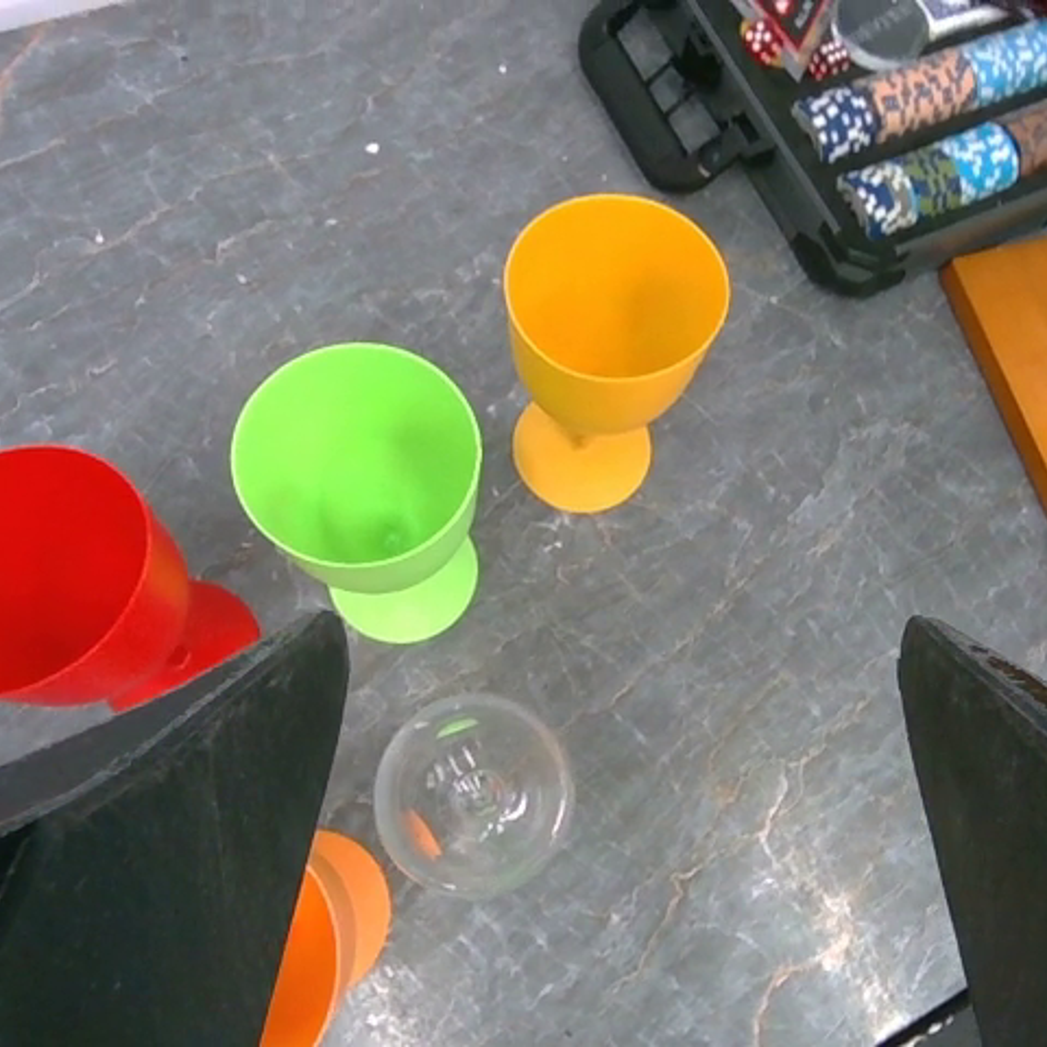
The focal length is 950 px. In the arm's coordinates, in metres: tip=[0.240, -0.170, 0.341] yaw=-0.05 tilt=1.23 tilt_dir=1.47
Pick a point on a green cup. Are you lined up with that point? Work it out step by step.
Green cup: at (356, 437)
Where the gripper would land, going straight down: (548, 791)
Offset right in the picture ≈ -0.086 m
Offset up in the picture ≈ 0.132 m
Picture right, in the arm's axes = (cos(yaw), sin(yaw)) = (cos(-0.05), sin(-0.05)) = (0.999, -0.050)
Picture up, in the arm's axes = (-sin(yaw), cos(yaw)) = (0.050, 0.999)
Move = offset right × picture right + offset up × picture up = -0.086 × (0.999, -0.050) + 0.132 × (0.050, 0.999) = (-0.079, 0.136) m
Goal = tip + move = (0.240, -0.170) + (-0.079, 0.136) = (0.161, -0.034) m
Distance to move = √((-0.079)² + 0.136²) = 0.157 m
Lined up (within 0.02 m)? 0.157 ≥ 0.02, so no
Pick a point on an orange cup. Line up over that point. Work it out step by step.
Orange cup: at (614, 278)
Where the gripper would land, going straight down: (548, 791)
Offset right in the picture ≈ 0.019 m
Offset up in the picture ≈ 0.205 m
Picture right, in the arm's axes = (cos(yaw), sin(yaw)) = (cos(-0.05), sin(-0.05)) = (0.999, -0.050)
Picture up, in the arm's axes = (-sin(yaw), cos(yaw)) = (0.050, 0.999)
Move = offset right × picture right + offset up × picture up = 0.019 × (0.999, -0.050) + 0.205 × (0.050, 0.999) = (0.029, 0.204) m
Goal = tip + move = (0.240, -0.170) + (0.029, 0.204) = (0.269, 0.034) m
Distance to move = √(0.029² + 0.204²) = 0.206 m
Lined up already (within 0.02 m)? 0.206 ≥ 0.02, so no
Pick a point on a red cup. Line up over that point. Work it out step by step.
Red cup: at (35, 600)
Where the gripper would land, going straight down: (548, 791)
Offset right in the picture ≈ -0.204 m
Offset up in the picture ≈ 0.065 m
Picture right, in the arm's axes = (cos(yaw), sin(yaw)) = (cos(-0.05), sin(-0.05)) = (0.999, -0.050)
Picture up, in the arm's axes = (-sin(yaw), cos(yaw)) = (0.050, 0.999)
Move = offset right × picture right + offset up × picture up = -0.204 × (0.999, -0.050) + 0.065 × (0.050, 0.999) = (-0.201, 0.075) m
Goal = tip + move = (0.240, -0.170) + (-0.201, 0.075) = (0.039, -0.095) m
Distance to move = √((-0.201)² + 0.075²) = 0.215 m
Lined up already (within 0.02 m)? 0.215 ≥ 0.02, so no
